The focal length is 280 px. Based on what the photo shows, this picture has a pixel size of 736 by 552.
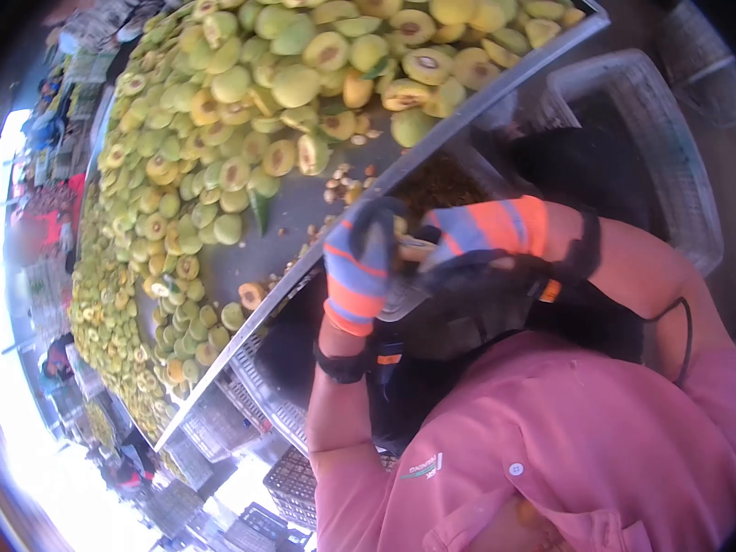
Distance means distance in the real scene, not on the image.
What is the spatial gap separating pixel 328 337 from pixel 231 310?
12.02 inches

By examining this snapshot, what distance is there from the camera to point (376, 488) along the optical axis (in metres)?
0.246

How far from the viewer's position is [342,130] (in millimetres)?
357

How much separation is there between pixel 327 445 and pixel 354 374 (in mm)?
119

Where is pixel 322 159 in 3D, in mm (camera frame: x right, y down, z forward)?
(-64, -164, 370)

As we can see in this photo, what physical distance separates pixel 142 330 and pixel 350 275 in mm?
1043

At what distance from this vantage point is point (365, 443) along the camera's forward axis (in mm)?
346

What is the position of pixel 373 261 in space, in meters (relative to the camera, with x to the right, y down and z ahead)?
(0.005, -0.013, 0.253)

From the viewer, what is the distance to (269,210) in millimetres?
456

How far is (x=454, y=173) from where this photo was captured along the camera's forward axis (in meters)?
0.641

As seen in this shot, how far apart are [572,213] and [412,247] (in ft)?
0.528

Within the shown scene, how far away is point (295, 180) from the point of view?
0.436 meters

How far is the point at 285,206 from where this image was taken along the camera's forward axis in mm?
447

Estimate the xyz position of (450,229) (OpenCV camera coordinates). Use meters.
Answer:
(0.073, -0.042, 0.242)

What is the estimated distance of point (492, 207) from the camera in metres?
0.234

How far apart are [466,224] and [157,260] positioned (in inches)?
26.07

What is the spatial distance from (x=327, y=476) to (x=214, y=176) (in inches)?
19.91

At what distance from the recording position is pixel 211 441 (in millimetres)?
1183
